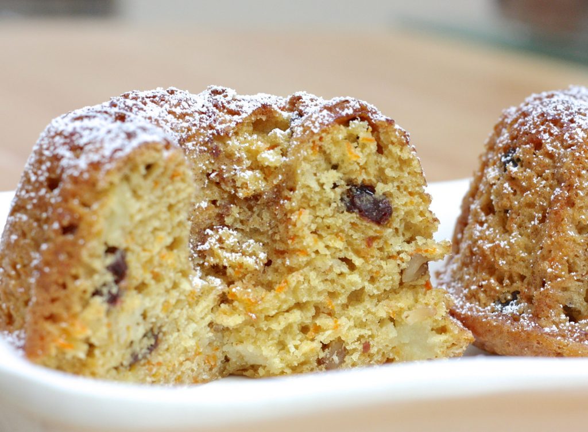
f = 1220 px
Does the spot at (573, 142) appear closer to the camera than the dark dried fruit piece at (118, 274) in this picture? no
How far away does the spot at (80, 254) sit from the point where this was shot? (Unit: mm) 214 millimetres
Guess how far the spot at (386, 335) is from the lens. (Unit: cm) 26.4 centimetres
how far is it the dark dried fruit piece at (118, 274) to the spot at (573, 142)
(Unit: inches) 4.4 inches
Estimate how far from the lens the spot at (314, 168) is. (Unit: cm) 25.1 centimetres
